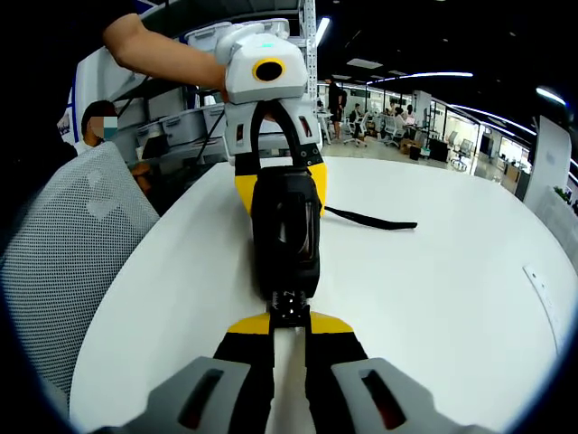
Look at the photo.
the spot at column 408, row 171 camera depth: 16.3 inches
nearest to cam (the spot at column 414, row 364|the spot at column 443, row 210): the spot at column 414, row 364
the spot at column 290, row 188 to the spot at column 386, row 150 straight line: 177.9 inches
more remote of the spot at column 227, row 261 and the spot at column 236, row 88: the spot at column 227, row 261
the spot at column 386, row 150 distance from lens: 147.7 inches
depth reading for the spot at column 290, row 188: 4.8 inches
